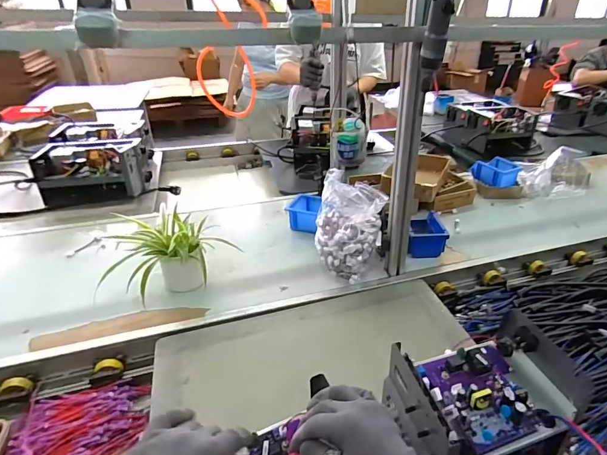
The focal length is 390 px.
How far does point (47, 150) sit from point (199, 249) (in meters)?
0.767

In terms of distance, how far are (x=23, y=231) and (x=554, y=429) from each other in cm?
143.1

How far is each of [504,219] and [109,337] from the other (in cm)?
108.8

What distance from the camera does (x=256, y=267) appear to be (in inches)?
39.37

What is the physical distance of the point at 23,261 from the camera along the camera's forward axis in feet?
3.870

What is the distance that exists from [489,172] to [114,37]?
3.766ft

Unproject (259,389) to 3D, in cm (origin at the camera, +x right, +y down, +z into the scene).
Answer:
(-7.7, 29.6, 73.3)

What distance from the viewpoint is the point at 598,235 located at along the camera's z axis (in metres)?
1.064

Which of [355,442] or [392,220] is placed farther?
[392,220]

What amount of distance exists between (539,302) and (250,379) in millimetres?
687

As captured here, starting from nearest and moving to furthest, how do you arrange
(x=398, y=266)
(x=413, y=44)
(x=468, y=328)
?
(x=413, y=44)
(x=468, y=328)
(x=398, y=266)

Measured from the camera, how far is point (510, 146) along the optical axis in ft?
5.405

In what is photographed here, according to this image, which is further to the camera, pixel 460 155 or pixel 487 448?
pixel 460 155

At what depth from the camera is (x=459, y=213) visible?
1.180 m

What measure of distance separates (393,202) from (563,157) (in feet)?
2.528

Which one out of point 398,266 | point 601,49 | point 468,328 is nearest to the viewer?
point 468,328

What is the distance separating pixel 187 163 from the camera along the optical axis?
1.766 meters

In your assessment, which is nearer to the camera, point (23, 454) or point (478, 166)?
point (23, 454)

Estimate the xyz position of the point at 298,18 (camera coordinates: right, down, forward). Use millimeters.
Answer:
(-5, -318, 592)

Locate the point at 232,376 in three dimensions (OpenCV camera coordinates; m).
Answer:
(-0.126, 0.275, 0.748)

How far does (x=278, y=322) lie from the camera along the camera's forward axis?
83.4cm

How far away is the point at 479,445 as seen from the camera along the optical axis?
0.442 meters

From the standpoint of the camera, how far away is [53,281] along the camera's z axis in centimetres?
113.8
